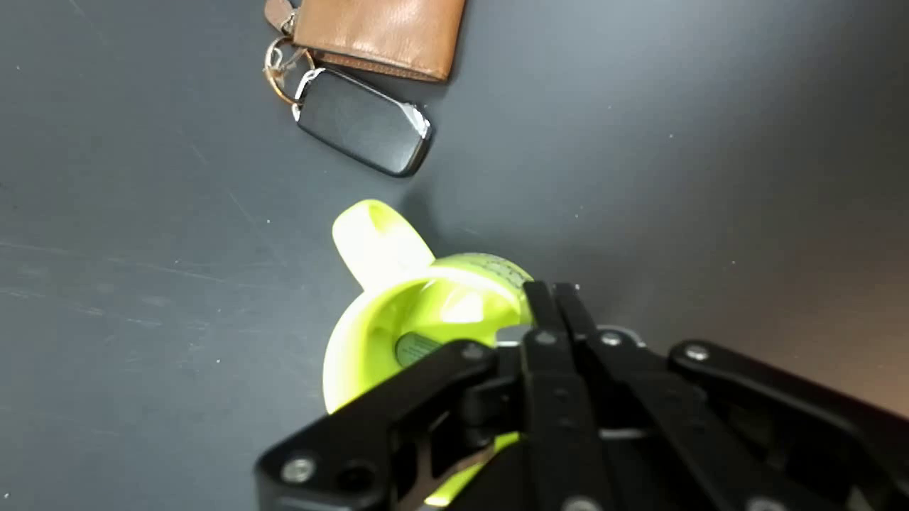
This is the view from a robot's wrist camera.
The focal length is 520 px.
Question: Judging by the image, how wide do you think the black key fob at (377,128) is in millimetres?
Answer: 36

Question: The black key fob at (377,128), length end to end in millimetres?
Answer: 75

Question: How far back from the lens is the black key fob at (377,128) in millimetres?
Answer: 265

